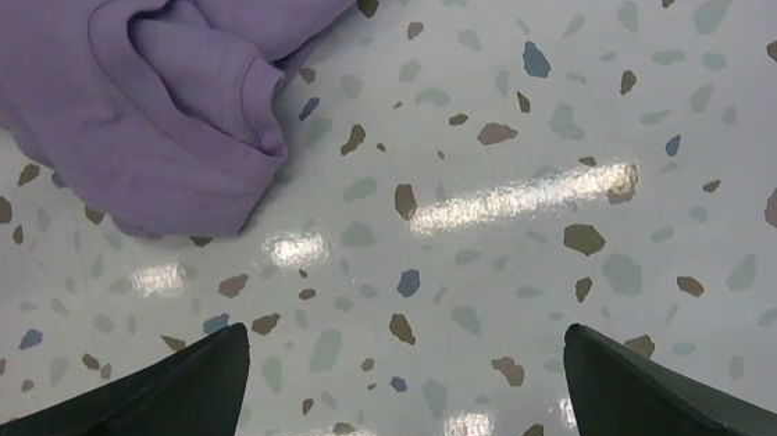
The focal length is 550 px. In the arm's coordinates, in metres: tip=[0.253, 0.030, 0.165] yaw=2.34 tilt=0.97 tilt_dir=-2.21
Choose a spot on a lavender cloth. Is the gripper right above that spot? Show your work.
Lavender cloth: at (131, 56)
Going straight down, the gripper lands at: (469, 326)
Offset right in the picture: about -0.148 m
Offset up in the picture: about 0.127 m
Picture right, in the arm's axes = (cos(yaw), sin(yaw)) = (cos(2.34), sin(2.34)) = (-0.696, 0.718)
Picture up, in the arm's axes = (-sin(yaw), cos(yaw)) = (-0.718, -0.696)
Move = offset right * picture right + offset up * picture up = -0.148 * (-0.696, 0.718) + 0.127 * (-0.718, -0.696) = (0.012, -0.195) m
Goal = tip + move = (0.253, 0.030) + (0.012, -0.195) = (0.265, -0.165) m
Distance to move = sqrt(0.012^2 + (-0.195)^2) = 0.195 m
Lined up (within 0.02 m)? 0.195 >= 0.02, so no
